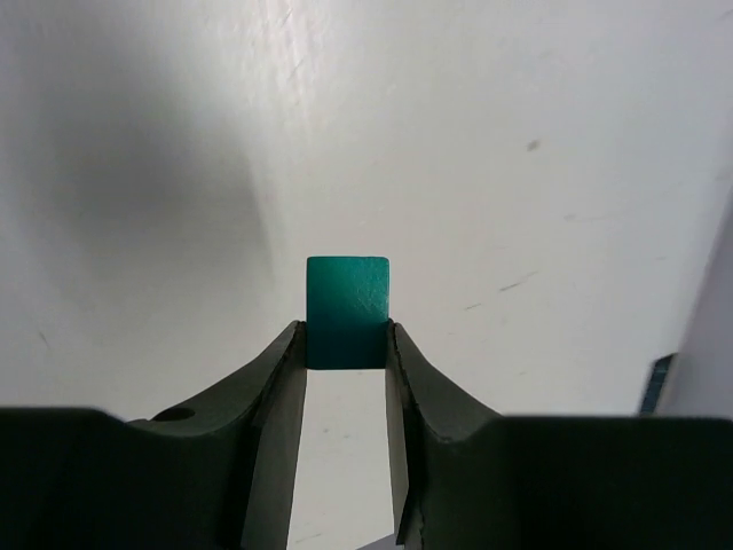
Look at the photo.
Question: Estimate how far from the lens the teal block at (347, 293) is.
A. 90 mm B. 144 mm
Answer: B. 144 mm

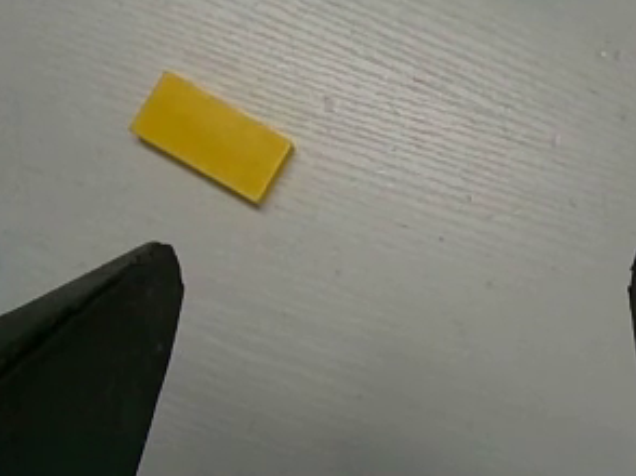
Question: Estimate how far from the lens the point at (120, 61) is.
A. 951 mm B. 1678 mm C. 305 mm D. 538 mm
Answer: C. 305 mm

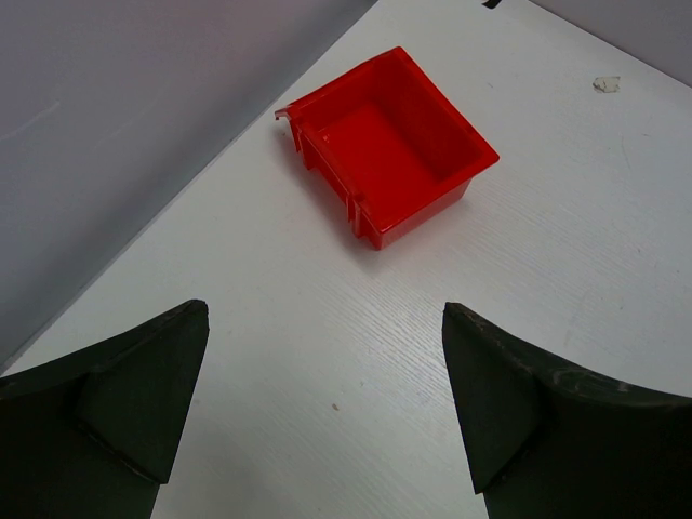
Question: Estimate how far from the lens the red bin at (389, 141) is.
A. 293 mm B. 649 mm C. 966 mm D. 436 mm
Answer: D. 436 mm

